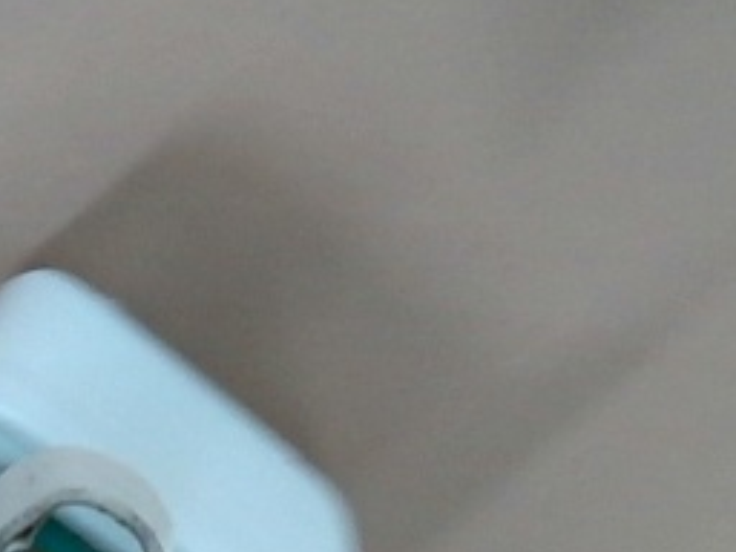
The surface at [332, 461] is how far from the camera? I'd estimate 379 mm.
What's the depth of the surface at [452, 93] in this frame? I'd estimate 343 mm.
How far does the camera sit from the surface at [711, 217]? The surface at [711, 217] sits about 364 mm away.
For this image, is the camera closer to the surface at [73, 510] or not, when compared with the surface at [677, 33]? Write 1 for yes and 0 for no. 1
